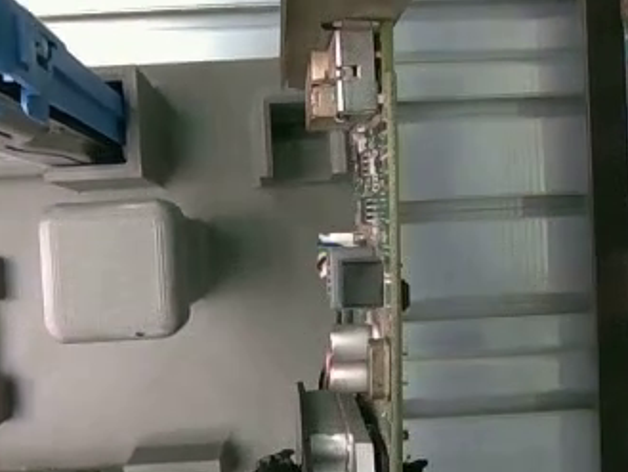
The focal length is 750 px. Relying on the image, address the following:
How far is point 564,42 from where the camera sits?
1.006 ft

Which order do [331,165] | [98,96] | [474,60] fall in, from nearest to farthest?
[98,96]
[331,165]
[474,60]

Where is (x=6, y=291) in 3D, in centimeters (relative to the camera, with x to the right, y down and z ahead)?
(-12.1, 2.2, 29.2)

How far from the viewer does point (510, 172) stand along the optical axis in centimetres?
30.6

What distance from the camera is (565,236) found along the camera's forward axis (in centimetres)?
30.7

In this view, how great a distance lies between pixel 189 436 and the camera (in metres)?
0.295

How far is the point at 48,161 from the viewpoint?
0.780 feet

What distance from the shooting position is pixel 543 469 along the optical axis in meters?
0.308

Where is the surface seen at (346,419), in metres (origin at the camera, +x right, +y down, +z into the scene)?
(0.006, 0.034, 0.137)

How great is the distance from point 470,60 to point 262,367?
149mm

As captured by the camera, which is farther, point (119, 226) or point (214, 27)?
point (214, 27)

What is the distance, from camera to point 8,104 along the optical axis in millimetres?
163

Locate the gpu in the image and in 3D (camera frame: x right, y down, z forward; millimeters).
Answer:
[382, 278], at (13, 8, 140)

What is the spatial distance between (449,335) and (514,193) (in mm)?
63

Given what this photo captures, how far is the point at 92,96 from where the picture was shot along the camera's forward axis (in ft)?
0.723

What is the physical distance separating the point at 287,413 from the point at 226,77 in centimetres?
13.5

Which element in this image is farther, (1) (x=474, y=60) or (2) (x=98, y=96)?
(1) (x=474, y=60)

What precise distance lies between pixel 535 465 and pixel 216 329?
14.3 centimetres
